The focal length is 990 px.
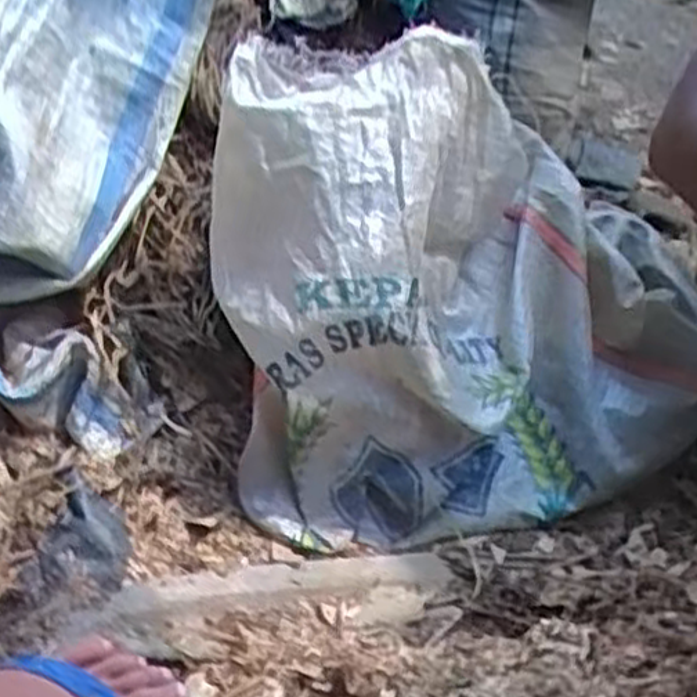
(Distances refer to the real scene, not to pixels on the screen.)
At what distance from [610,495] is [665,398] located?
0.099m

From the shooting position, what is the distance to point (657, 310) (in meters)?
0.905

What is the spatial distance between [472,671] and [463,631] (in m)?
0.084

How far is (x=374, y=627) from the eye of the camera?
766mm

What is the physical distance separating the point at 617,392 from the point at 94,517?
1.526 feet

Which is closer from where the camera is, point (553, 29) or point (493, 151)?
point (493, 151)

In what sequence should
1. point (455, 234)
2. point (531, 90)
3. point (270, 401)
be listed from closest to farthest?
point (270, 401), point (455, 234), point (531, 90)

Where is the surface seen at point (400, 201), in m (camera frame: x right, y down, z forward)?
(0.043, -0.122, 0.822)

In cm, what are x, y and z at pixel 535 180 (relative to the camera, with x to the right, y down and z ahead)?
(18.5, -16.5, 98.2)

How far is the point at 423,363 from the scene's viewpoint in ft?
2.657

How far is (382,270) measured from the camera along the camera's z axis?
797 mm

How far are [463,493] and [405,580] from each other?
97 mm

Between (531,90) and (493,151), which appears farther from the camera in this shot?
(531,90)

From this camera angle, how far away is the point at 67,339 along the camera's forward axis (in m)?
0.872

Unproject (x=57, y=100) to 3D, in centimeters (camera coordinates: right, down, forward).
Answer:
(-26.7, -22.7, 91.1)

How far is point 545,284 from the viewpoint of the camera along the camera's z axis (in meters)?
0.942

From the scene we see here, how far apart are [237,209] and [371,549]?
0.314m

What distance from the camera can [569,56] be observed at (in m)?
1.443

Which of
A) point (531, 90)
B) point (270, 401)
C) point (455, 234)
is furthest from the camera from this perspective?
point (531, 90)

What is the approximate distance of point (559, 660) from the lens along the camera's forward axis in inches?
24.93

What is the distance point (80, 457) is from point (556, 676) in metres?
0.432

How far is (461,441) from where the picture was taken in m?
0.834

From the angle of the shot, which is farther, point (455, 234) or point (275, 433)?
point (455, 234)
